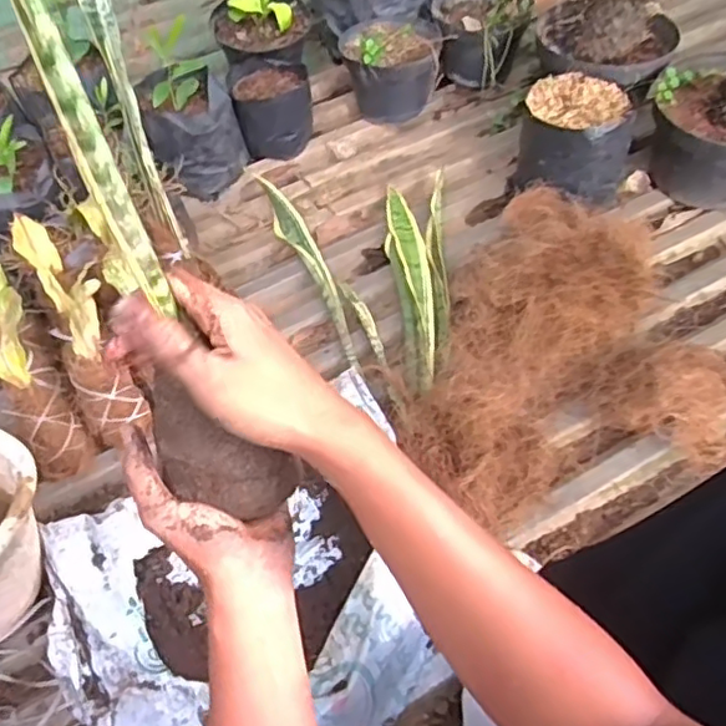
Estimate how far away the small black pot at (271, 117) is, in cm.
116.5
